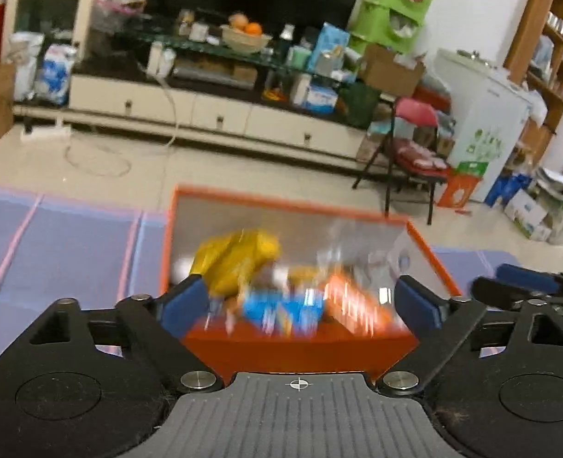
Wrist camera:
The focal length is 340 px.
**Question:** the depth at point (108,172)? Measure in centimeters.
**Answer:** 114.8

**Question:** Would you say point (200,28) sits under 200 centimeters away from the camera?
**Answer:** Yes

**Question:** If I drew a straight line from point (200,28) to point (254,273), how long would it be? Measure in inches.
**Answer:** 50.7

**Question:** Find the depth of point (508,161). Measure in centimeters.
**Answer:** 198.2

